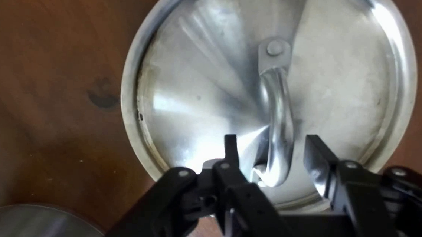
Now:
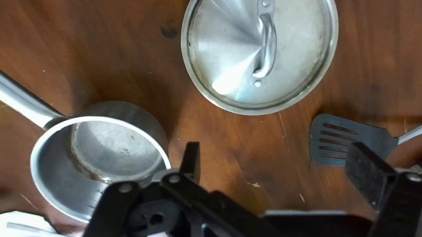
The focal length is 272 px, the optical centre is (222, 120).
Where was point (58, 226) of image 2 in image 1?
out of view
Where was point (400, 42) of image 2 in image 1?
out of view
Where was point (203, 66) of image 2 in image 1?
[166, 151]
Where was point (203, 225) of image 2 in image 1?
on the gripper
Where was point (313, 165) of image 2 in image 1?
out of view
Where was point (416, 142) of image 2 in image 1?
out of view
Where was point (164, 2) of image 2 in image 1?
[87, 51]
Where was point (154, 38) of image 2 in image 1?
[80, 109]
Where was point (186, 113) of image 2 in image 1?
hidden
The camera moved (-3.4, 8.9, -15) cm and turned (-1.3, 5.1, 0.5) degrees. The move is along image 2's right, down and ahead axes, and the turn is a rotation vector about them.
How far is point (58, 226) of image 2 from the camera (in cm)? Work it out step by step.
Match in image 1: out of view, so can't triangulate
Depth ≈ 44.7 cm
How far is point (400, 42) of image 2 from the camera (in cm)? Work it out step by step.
Match in image 1: out of view, so can't triangulate
Depth ≈ 36.0 cm
